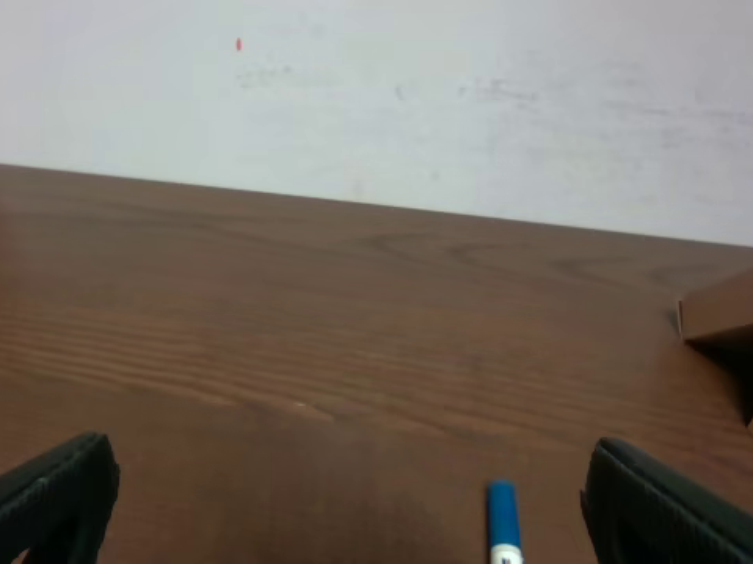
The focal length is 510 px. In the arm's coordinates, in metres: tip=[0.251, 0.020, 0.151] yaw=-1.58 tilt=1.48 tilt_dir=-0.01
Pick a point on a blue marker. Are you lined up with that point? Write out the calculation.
Blue marker: pixel (502, 500)
Spot straight below the gripper: below the image
Gap right in the image ≈ 0.095 m
Gap up in the image ≈ 0.108 m
Image right, in the arm's axes = (cos(yaw), sin(yaw)) = (cos(-1.58), sin(-1.58)) = (-0.009, -1.000)
Image up, in the arm's axes = (-sin(yaw), cos(yaw)) = (1.000, -0.009)
Move = gap right × image right + gap up × image up = 0.095 × (-0.009, -1.000) + 0.108 × (1.000, -0.009) = (0.107, -0.096) m
Target = tip + move = (0.251, 0.020) + (0.107, -0.096) = (0.358, -0.076) m
Distance to move = √(0.107² + (-0.096)²) = 0.144 m
Lined up (within 0.02 m)? 0.144 ≥ 0.02, so no
